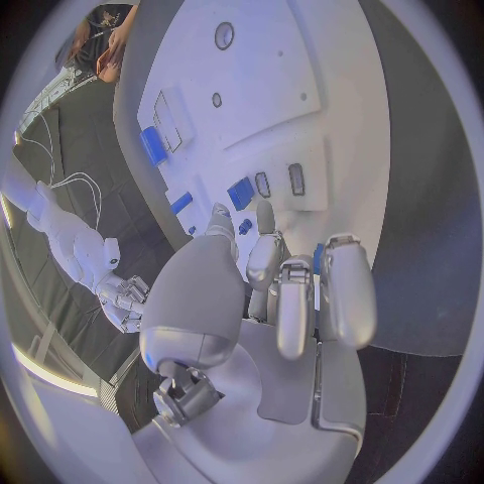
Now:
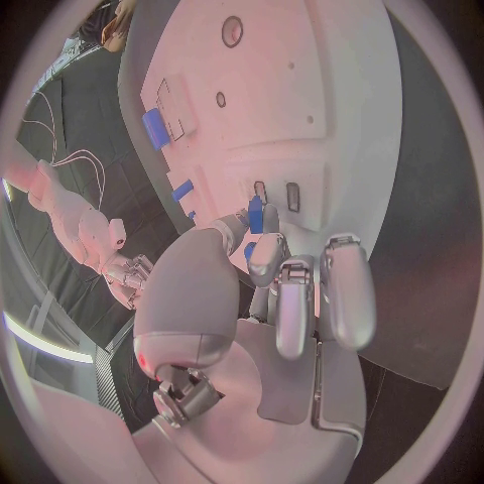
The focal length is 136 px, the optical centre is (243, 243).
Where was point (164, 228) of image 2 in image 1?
[164, 254]
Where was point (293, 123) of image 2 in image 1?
[288, 104]
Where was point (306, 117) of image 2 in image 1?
[299, 95]
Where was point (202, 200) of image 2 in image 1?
[201, 210]
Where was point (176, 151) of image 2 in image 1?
[174, 166]
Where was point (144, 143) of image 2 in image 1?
[141, 167]
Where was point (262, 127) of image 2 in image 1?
[259, 116]
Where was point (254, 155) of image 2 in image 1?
[253, 148]
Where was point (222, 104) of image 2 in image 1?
[218, 104]
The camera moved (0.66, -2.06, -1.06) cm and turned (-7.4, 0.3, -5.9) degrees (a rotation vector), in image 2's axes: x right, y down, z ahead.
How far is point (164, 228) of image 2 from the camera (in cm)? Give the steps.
Match in image 1: (164, 254)
Lens distortion: too large to triangulate
Estimated depth ≈ 114.6 cm
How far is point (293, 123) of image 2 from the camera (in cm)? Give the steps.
Match in image 1: (288, 104)
Lens distortion: too large to triangulate
Estimated depth ≈ 7.7 cm
